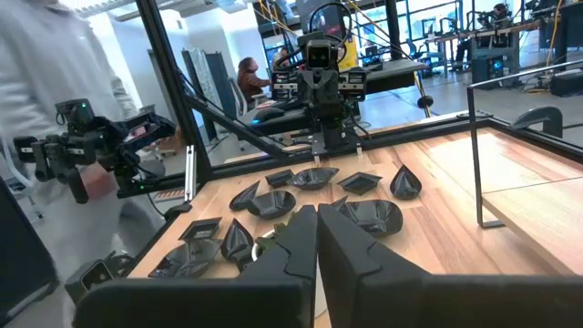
Only counting the approach direction, the glossy black dish @ (x=271, y=205) is forward of the fingertip plane by 37.6 cm.
The lateral shift required before the jaws line up with the glossy black dish @ (x=271, y=205) is 4.4 cm to the left.
